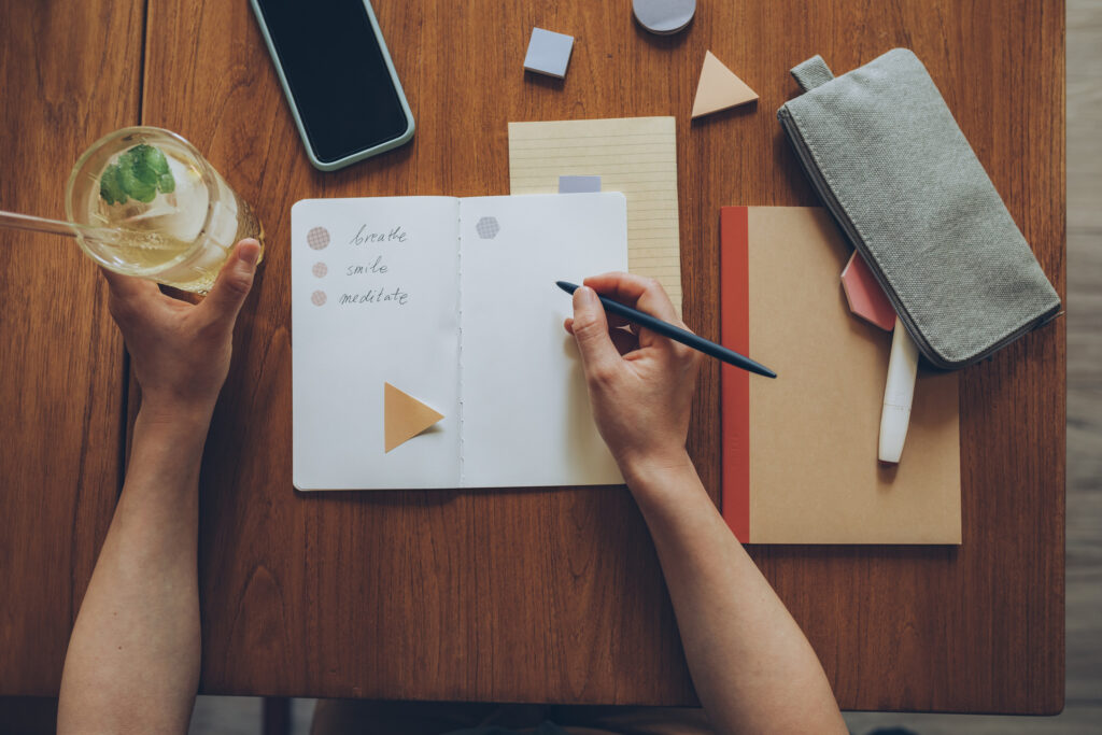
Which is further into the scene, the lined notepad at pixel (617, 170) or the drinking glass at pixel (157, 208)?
lined notepad
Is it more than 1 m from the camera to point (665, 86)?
Nope
